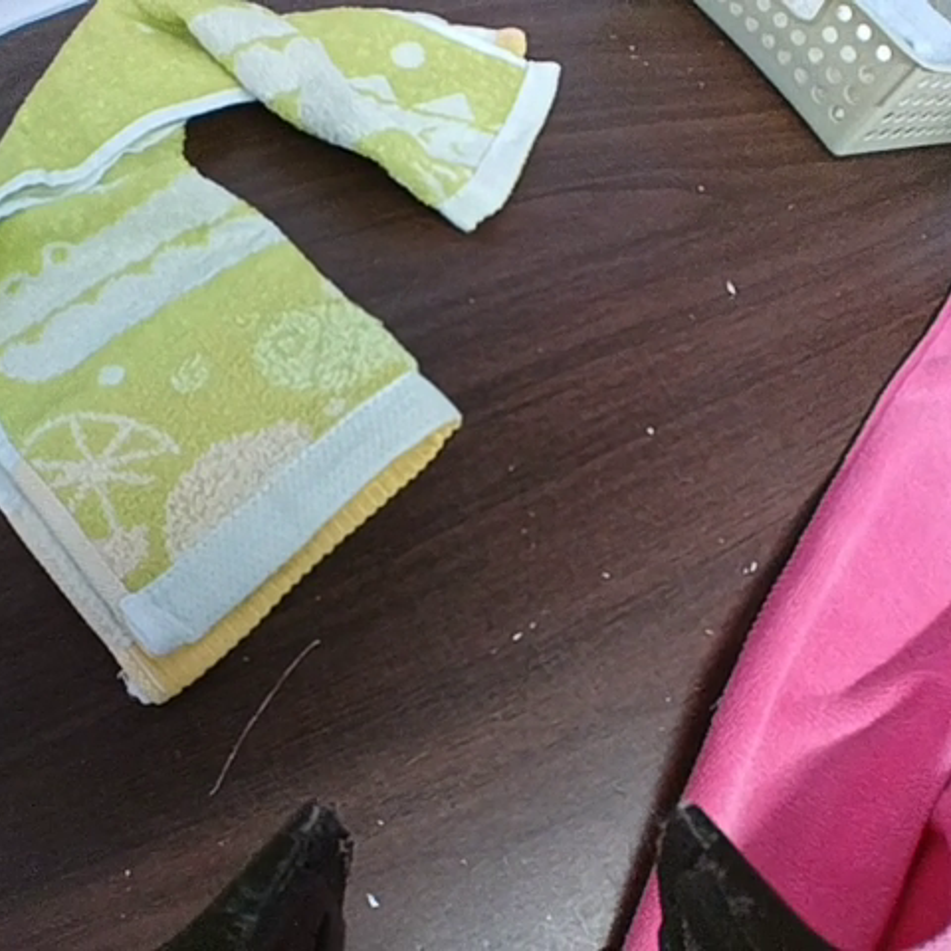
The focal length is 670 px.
Operator: Where does the green towel seen at column 173, row 405 sit relative to the end effector, in its frame, along all three axes (cm)? Roughly is fine.
Robot: 10 centimetres left, 4 centimetres up, 11 centimetres forward.
Operator: Does reaching the pink towel seen at column 926, row 652 mean moving the hand left or right?
Robot: Right.
Operator: Advance the TCP 5.2 centimetres along its approach direction: would it remain short of the pink towel seen at column 926, row 652? Reply YES or NO.
Robot: YES.
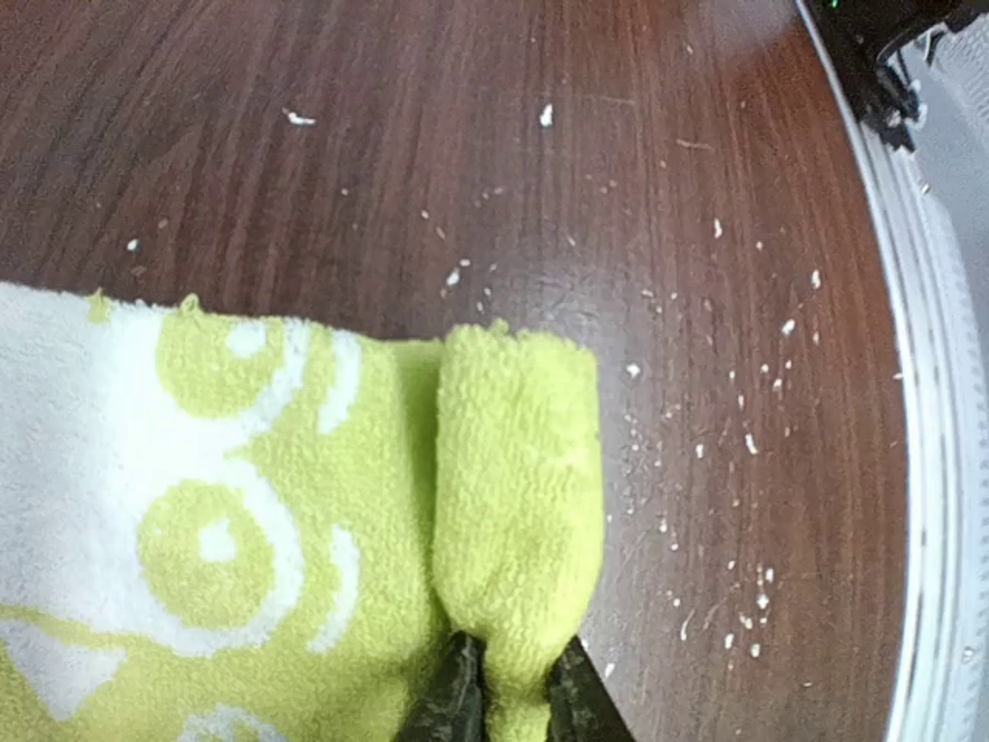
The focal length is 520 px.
Operator: Where does the towel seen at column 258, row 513 sit relative to the end effector, in its frame, along all three axes (cm)? Roughly is fine.
Robot: 4 centimetres left, 3 centimetres up, 0 centimetres back.
